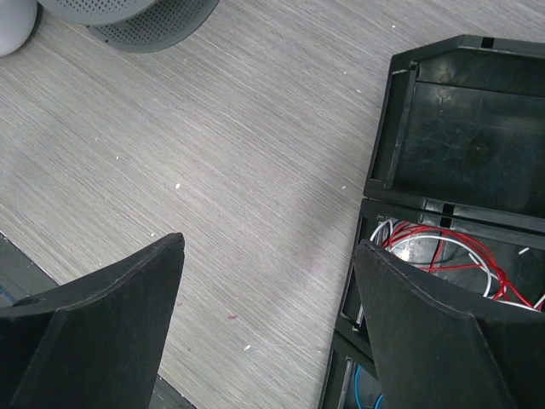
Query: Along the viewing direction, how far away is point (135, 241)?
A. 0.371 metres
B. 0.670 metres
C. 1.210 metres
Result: A. 0.371 metres
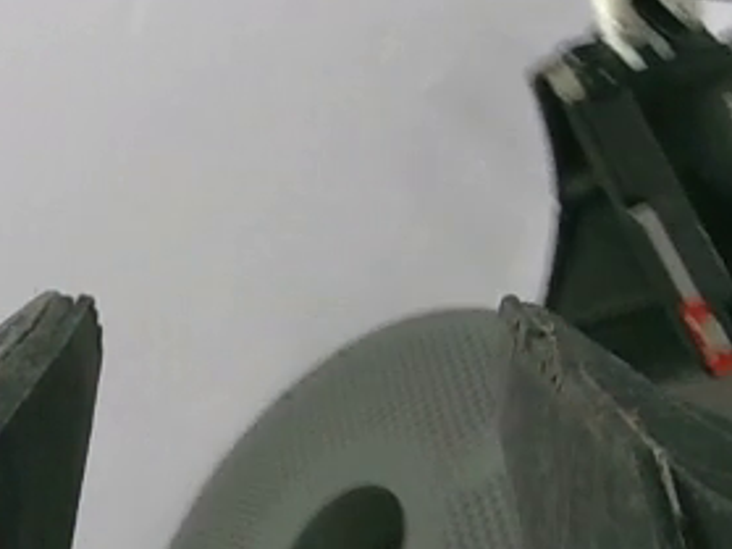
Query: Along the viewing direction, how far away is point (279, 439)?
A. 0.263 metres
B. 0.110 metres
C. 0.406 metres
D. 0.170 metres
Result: C. 0.406 metres
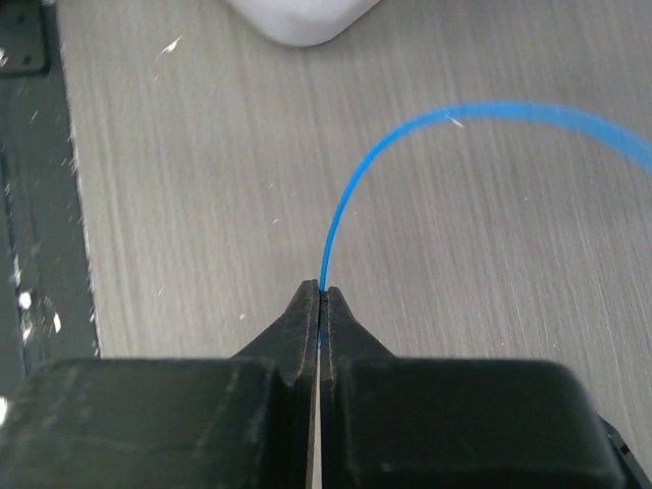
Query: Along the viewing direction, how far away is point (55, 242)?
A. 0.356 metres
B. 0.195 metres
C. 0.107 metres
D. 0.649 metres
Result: A. 0.356 metres
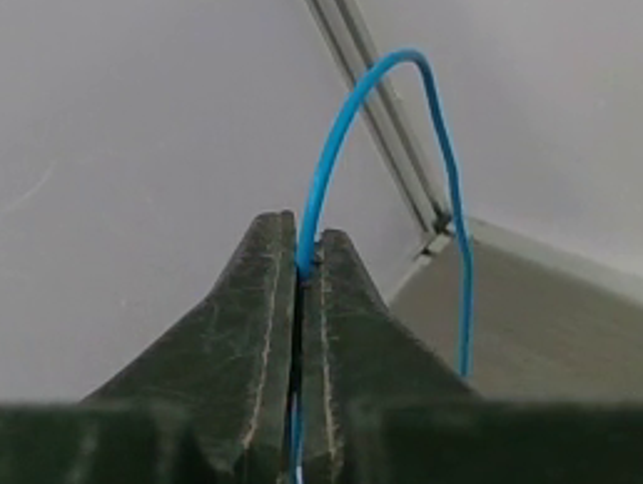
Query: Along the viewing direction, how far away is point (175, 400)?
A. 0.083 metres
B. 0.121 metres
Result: A. 0.083 metres
